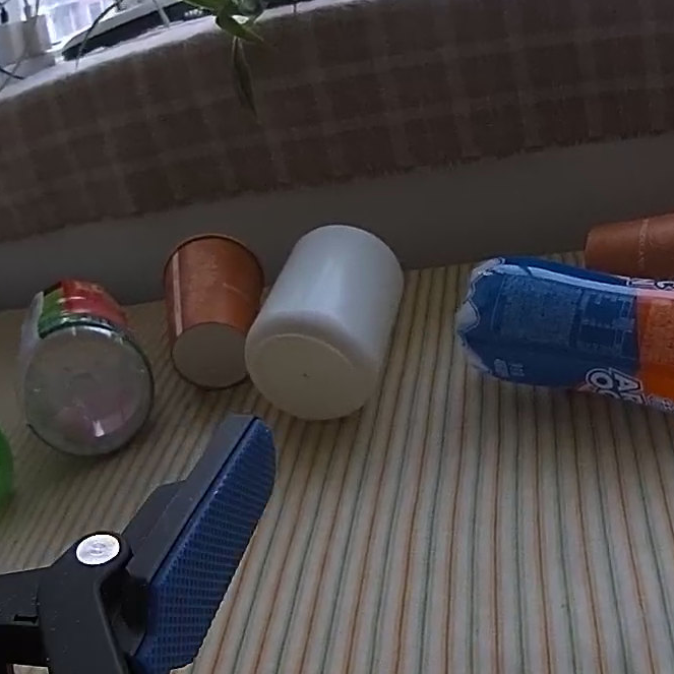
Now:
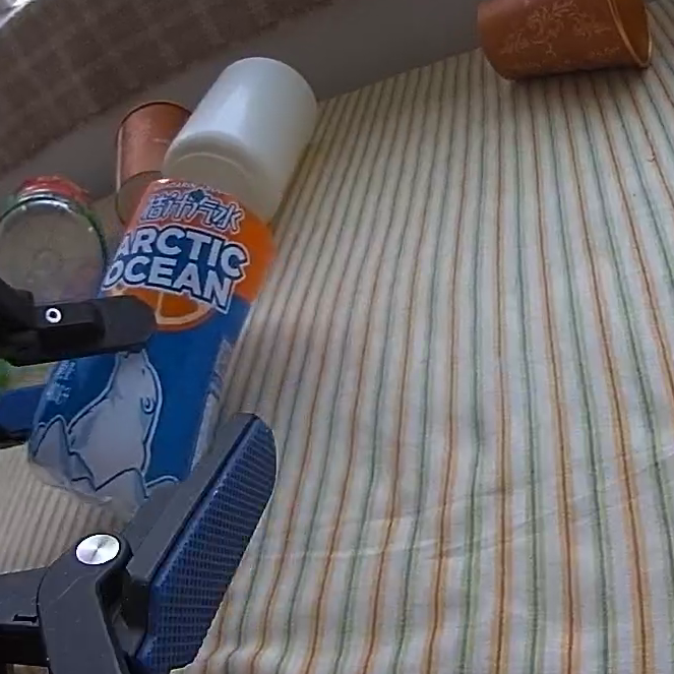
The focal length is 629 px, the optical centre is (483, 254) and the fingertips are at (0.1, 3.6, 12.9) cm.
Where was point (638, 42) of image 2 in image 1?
out of view
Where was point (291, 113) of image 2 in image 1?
[385, 297]
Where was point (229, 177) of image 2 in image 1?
[328, 364]
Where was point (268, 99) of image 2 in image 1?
[364, 279]
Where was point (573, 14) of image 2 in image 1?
out of view
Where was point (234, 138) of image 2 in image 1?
[337, 325]
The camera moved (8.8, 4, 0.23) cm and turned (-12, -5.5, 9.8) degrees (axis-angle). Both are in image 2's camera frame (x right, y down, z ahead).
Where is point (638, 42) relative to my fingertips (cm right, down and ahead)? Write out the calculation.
Match in image 1: out of view, so can't triangulate
Estimated depth ≈ 33.2 cm
Right of the camera ≈ 8.8 cm
Down from the camera ≈ -11.9 cm
From the fingertips = (right, down, depth) - fingertips = (8.8, -11.9, 33.2) - (0.1, 3.6, 12.9) = (8.7, -15.5, 20.3) cm
Between the fingers? no
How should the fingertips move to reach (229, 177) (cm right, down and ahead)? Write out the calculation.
Match in image 1: (328, 364)
Lens distortion: too large to triangulate
Estimated depth ≈ 29.9 cm
Right of the camera ≈ -12.9 cm
Down from the camera ≈ -3.9 cm
From the fingertips = (right, down, depth) - fingertips = (-12.9, -3.9, 29.9) - (0.1, 3.6, 12.9) = (-13.0, -7.5, 17.0) cm
Between the fingers? no
